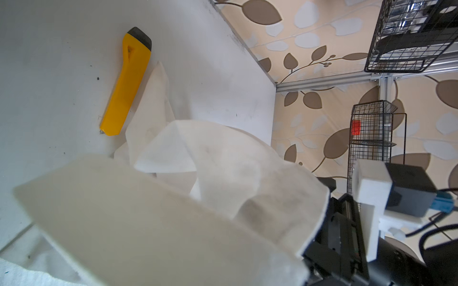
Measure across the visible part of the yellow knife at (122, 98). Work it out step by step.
Physical span: about 15.5 cm
Edge pixels: (113, 135), (141, 30)
Apparent span = sqrt((141 - 113)^2 + (135 - 30)^2) = 109 px
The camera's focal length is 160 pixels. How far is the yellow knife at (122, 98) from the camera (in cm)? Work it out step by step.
Depth = focal length * physical span / apparent span = 160 * 15.5 / 109 = 22.8 cm
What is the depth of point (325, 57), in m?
0.581
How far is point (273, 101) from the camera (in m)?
0.745
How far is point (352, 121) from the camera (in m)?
0.548
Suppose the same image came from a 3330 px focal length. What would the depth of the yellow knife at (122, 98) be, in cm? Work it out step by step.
Depth = focal length * physical span / apparent span = 3330 * 15.5 / 109 = 473.5 cm
